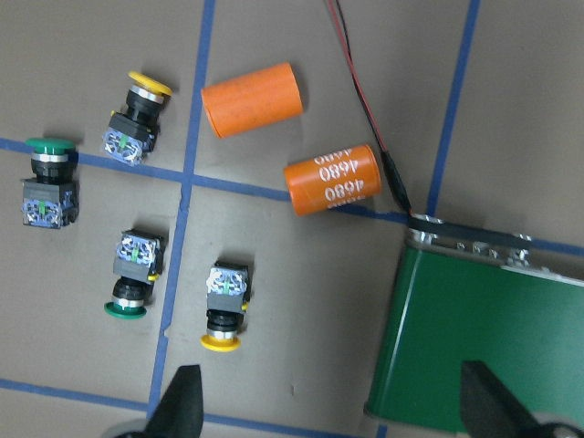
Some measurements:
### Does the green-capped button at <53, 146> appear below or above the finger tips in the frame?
above

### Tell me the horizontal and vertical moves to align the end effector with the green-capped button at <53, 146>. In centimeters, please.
22.4cm left, 9.8cm up

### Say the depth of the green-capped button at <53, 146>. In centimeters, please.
36.7cm

